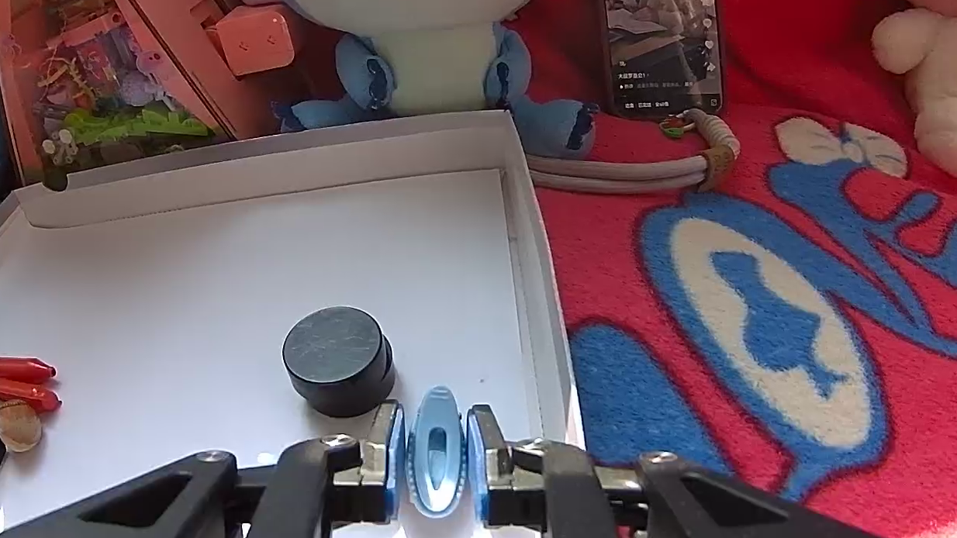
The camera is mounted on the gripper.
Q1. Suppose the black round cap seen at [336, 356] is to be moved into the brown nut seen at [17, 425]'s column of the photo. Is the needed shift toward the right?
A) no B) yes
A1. A

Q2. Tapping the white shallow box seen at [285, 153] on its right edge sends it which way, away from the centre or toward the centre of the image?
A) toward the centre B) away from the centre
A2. B

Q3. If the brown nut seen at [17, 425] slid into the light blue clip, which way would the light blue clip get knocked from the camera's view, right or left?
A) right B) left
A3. A

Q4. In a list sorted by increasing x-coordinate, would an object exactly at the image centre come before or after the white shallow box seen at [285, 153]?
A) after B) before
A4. A

